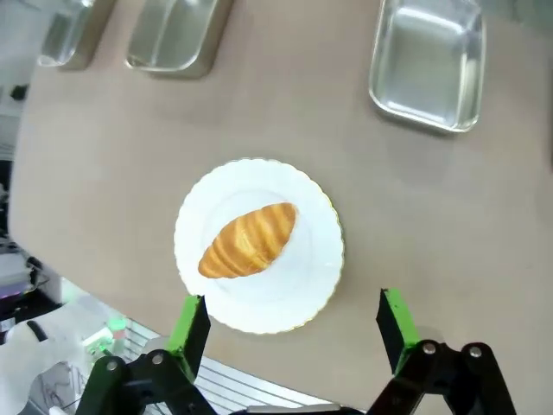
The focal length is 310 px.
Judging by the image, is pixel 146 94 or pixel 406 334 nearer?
pixel 406 334

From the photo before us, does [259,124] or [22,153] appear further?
[22,153]

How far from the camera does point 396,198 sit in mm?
351

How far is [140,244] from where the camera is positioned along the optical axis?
0.44m

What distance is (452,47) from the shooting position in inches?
12.58

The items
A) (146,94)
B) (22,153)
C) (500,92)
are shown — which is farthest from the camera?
(22,153)

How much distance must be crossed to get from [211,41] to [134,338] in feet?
2.09

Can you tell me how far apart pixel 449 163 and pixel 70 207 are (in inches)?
23.47

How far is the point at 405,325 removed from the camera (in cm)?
10.4

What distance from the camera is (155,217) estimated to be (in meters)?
0.43

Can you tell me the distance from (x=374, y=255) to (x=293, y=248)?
99mm

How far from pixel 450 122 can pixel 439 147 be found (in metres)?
0.04

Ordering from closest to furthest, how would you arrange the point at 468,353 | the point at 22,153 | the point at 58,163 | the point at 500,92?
the point at 468,353 < the point at 500,92 < the point at 58,163 < the point at 22,153

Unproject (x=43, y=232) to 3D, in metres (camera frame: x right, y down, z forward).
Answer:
(-0.466, 0.037, 0.501)

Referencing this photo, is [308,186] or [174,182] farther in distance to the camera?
[174,182]

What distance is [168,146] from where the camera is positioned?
1.372 ft

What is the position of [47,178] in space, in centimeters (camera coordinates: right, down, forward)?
(-44.4, -6.8, 48.9)

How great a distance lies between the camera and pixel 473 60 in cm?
28.9

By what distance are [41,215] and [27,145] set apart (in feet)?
0.54

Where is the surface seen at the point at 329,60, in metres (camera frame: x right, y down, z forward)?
(0.067, -0.195, 0.360)

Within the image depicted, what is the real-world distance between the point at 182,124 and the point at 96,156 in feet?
0.58

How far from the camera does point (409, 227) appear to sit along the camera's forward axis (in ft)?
1.14

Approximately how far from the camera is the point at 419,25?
0.33 metres
